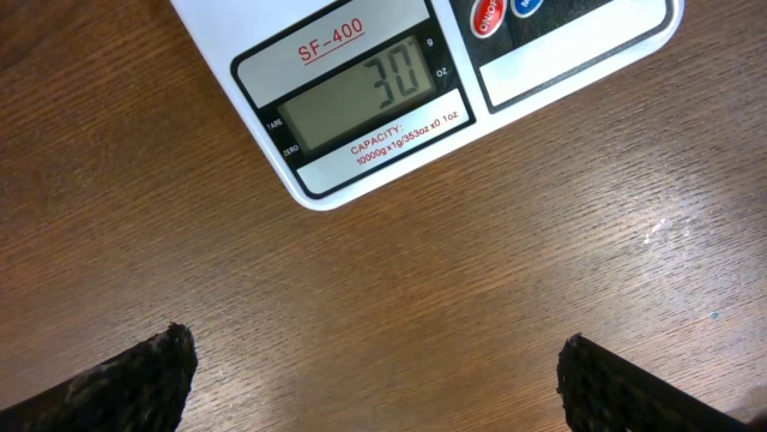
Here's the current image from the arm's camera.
Question: How far does the scale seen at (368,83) sit from the gripper fingertips (centimeters)? Leave out the unit.
Answer: 8.8

